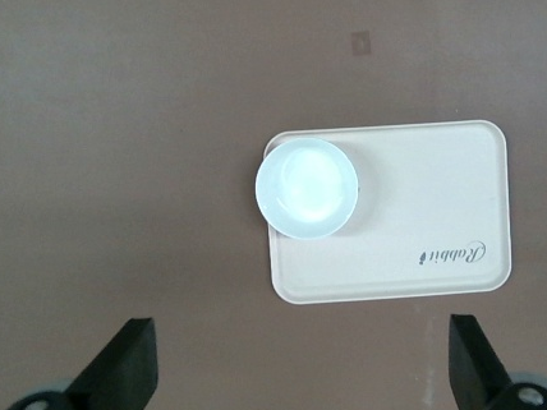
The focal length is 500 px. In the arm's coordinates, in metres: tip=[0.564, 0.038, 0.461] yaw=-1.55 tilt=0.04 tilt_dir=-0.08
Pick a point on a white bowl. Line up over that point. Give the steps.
White bowl: at (308, 178)
Where the gripper would land: (327, 171)
Offset right in the image ≈ -0.023 m
Offset up in the image ≈ -0.009 m
Image right, in the arm's axes = (cos(yaw), sin(yaw)) = (cos(-1.55), sin(-1.55)) = (0.021, -1.000)
Image up, in the arm's axes = (-sin(yaw), cos(yaw)) = (1.000, 0.021)
Move = offset right × image right + offset up × image up = -0.023 × (0.021, -1.000) + (-0.009) × (1.000, 0.021) = (-0.009, 0.023) m
Target = tip + move = (0.564, 0.038) + (-0.009, 0.023) = (0.555, 0.061) m
Length of the move = √((-0.009)² + 0.023²) = 0.025 m
Already lined up (within 0.02 m)? 0.025 ≥ 0.02, so no
